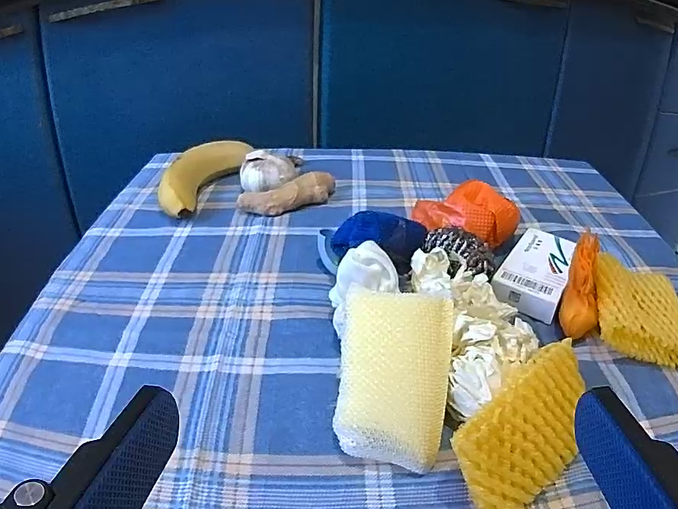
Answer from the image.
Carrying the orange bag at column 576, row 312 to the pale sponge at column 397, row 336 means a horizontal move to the left in the frame.
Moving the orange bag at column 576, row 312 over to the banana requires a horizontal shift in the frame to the left.
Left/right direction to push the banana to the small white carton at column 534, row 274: right.
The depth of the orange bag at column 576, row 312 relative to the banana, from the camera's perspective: closer.
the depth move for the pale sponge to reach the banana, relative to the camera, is farther
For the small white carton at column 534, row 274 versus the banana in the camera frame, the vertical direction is down.
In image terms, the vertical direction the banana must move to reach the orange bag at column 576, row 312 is down.
